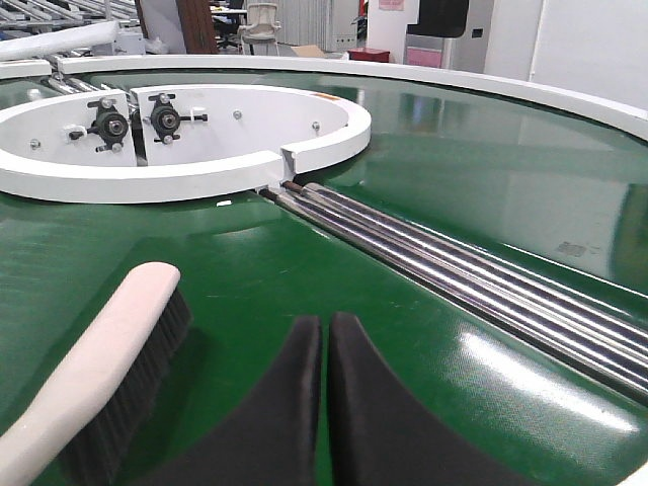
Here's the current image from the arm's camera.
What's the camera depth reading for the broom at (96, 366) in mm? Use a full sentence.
The estimated depth of the broom at (96, 366) from the camera is 265 millimetres.

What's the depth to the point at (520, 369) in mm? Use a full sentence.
The point at (520, 369) lies at roughly 351 millimetres from the camera.

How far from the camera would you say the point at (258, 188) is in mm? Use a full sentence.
Along the camera's viewing axis, the point at (258, 188) is 652 millimetres out.

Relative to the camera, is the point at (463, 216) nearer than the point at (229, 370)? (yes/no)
no

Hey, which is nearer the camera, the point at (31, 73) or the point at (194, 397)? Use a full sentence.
Of the point at (31, 73) and the point at (194, 397), nearest the camera position is the point at (194, 397).

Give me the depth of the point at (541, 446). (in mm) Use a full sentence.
The estimated depth of the point at (541, 446) from the camera is 293 millimetres.

